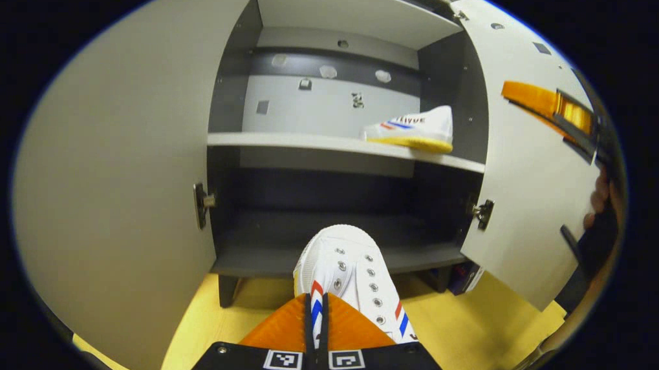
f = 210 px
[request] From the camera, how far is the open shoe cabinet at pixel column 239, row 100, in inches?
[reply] Roughly 15.9 in from the viewpoint.
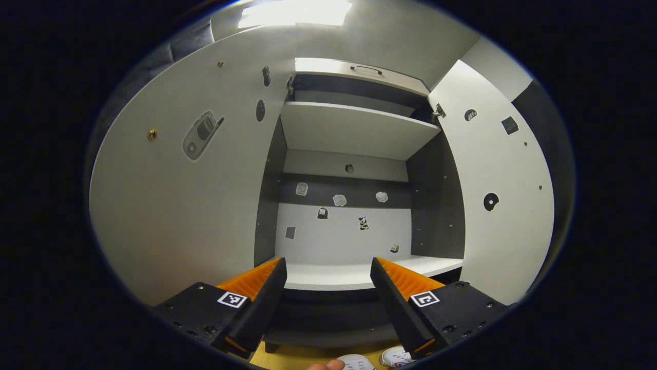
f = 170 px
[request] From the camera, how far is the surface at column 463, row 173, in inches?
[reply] Roughly 12.1 in from the viewpoint.
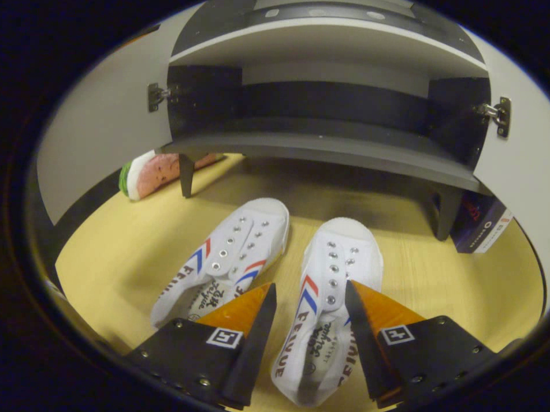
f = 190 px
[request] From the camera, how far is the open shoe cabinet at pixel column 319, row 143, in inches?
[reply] Roughly 7.6 in from the viewpoint.
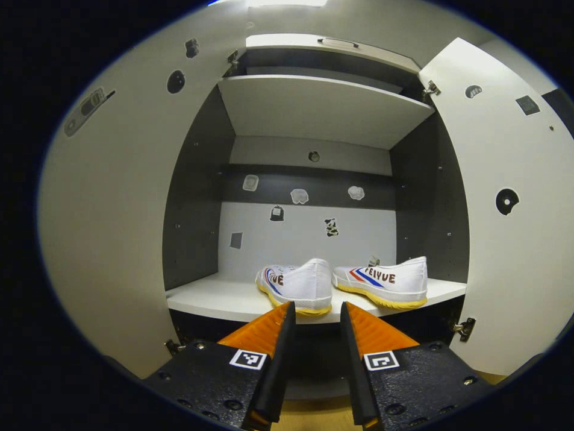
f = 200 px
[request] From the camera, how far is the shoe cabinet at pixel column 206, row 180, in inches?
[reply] Roughly 14.8 in from the viewpoint.
